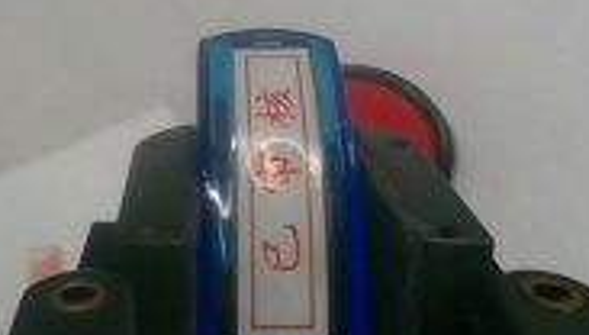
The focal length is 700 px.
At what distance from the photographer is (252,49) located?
0.328ft

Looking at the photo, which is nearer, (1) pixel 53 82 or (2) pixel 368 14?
(1) pixel 53 82

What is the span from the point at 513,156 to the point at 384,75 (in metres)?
0.053

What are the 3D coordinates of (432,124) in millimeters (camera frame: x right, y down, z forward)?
(46, -15, 245)

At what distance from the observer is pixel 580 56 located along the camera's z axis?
0.285 meters

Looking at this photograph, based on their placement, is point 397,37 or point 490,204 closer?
point 490,204

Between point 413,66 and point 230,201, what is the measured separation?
201 mm

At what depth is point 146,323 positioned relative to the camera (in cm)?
7.6

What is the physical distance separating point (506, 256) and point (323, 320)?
0.525 feet

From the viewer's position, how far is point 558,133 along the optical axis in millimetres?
264

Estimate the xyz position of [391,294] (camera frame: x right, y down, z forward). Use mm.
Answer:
(11, 15, 83)

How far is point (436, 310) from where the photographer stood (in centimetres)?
7.8

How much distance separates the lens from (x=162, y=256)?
0.074 metres

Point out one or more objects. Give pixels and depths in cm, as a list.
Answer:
- stamp (278, 220): 8.9 cm

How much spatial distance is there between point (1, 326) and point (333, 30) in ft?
0.550

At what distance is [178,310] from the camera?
76 mm

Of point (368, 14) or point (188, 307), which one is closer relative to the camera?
point (188, 307)

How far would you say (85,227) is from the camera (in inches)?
9.00
